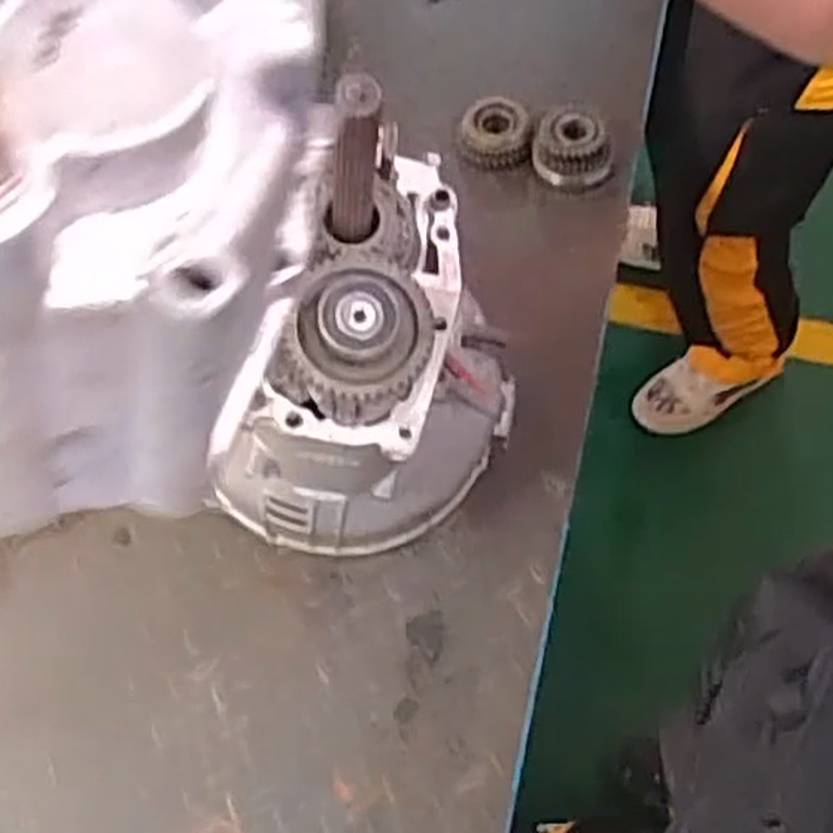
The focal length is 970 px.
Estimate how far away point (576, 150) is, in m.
0.96
